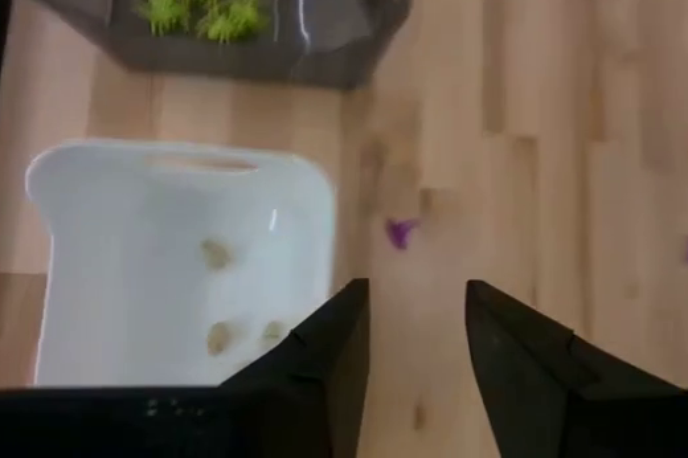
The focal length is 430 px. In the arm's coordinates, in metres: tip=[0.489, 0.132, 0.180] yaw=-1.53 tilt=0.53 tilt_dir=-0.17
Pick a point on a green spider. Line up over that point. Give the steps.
Green spider: pixel (163, 7)
Where the gripper would land: (363, 298)
Gap right in the picture ≈ -0.135 m
Gap up in the picture ≈ 0.187 m
Picture right, in the arm's axes = (cos(yaw), sin(yaw)) = (cos(-1.53), sin(-1.53)) = (0.041, -0.999)
Picture up, in the arm's axes = (-sin(yaw), cos(yaw)) = (0.999, 0.041)
Move = gap right × picture right + gap up × picture up = -0.135 × (0.041, -0.999) + 0.187 × (0.999, 0.041) = (0.181, 0.143) m
Target = tip + move = (0.489, 0.132) + (0.181, 0.143) = (0.670, 0.275) m
Length of the move = √(0.181² + 0.143²) = 0.231 m
Lined up before moving (within 0.02 m)? 0.231 ≥ 0.02, so no
